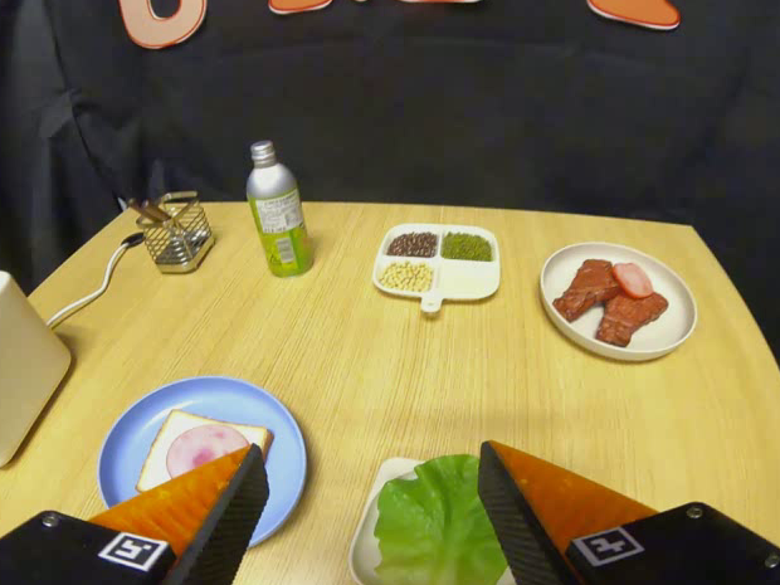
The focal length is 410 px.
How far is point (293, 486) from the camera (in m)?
0.295
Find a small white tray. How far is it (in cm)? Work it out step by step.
Pixel: (461, 278)
Edges: (373, 269), (498, 269)
Size in the image = 498 - 373 = 125 px
True size ≈ 16.6 cm
Distance = focal length × true size / size in the image = 410 × 16.6 / 125 = 54.4 cm
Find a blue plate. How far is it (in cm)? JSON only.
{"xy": [220, 398], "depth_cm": 38.0}
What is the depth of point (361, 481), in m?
0.316
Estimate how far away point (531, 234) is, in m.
0.608
